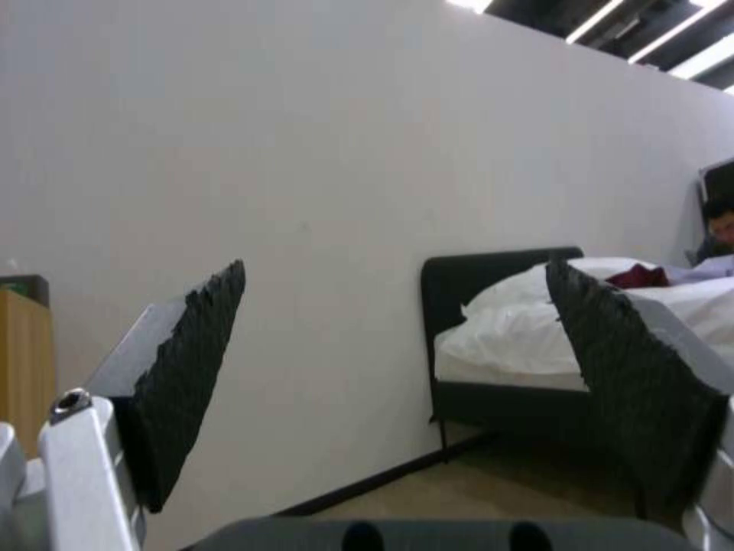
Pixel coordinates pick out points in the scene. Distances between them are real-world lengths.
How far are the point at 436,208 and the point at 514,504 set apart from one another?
1.15 m

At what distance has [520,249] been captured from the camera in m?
2.30

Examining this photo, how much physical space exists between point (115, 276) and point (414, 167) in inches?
56.19

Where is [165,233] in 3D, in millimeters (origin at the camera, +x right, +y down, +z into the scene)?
(-810, -131, 1488)

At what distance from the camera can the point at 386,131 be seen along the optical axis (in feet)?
6.48

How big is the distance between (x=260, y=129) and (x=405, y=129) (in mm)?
775

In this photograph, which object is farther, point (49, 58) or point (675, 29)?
point (675, 29)

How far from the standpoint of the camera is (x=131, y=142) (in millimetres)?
1462

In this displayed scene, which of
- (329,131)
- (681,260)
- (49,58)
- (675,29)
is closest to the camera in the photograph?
(49,58)

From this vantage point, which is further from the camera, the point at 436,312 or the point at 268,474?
the point at 436,312

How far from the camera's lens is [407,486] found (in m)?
1.76

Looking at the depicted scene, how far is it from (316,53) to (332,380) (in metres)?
1.21

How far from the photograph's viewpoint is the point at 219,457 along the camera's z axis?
4.986 ft

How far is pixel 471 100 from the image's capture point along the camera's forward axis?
2248 millimetres

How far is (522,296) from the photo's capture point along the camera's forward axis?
1707mm

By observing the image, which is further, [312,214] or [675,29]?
[675,29]

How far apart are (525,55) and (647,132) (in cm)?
134.7

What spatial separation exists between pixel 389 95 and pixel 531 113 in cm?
107.6

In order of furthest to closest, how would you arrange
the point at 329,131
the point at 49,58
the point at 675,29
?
the point at 675,29, the point at 329,131, the point at 49,58

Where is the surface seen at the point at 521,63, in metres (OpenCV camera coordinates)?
(1.030, -1.067, 2.484)

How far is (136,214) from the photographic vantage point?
1450 millimetres

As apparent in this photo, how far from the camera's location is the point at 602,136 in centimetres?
277.0

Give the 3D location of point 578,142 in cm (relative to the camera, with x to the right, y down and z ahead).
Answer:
(149.5, -71.2, 263.4)
